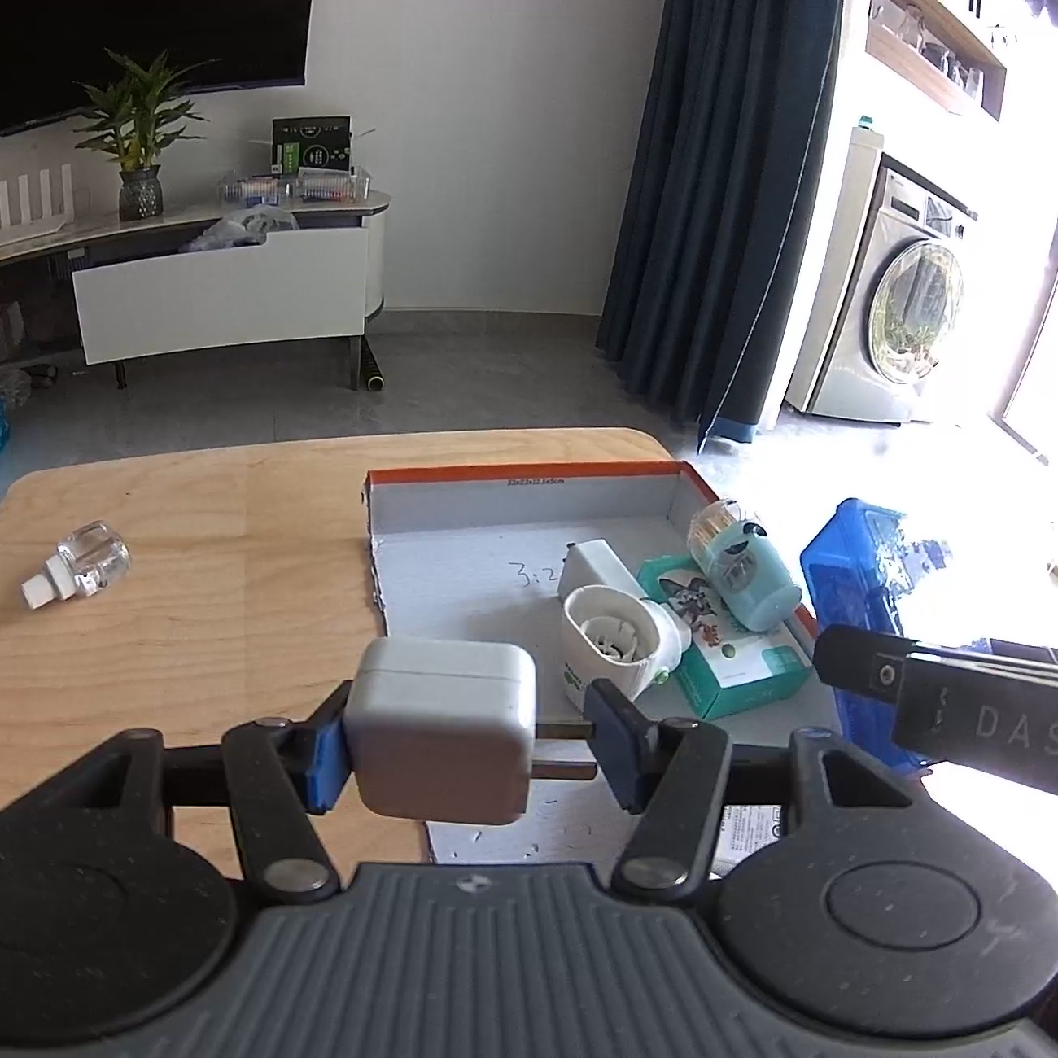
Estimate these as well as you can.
From this photo, how wide is the white plug adapter seen at [437, 718]?
(1) 0.9 in (2) 2.5 in (3) 1.5 in
Answer: (3) 1.5 in
Depth of the white plug adapter seen at [437, 718] from the viewer?
(1) 1.1 in (2) 0.6 in (3) 4.5 in (4) 2.2 in
Answer: (3) 4.5 in
